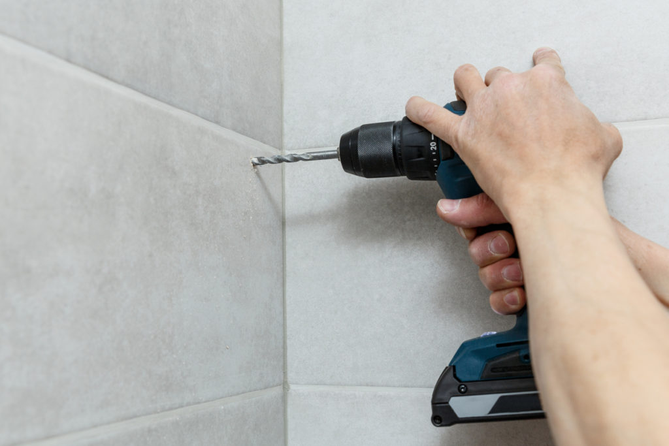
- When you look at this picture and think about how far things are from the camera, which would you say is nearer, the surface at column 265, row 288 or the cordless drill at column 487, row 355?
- the cordless drill at column 487, row 355
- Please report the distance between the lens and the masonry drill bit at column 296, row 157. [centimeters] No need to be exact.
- 60 cm
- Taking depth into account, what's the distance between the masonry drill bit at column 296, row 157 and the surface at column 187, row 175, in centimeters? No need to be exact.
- 11 cm
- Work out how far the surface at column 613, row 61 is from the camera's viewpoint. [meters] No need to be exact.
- 0.59 m
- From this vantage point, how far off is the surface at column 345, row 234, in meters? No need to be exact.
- 0.64 m
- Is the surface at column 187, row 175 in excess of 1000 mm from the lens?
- no
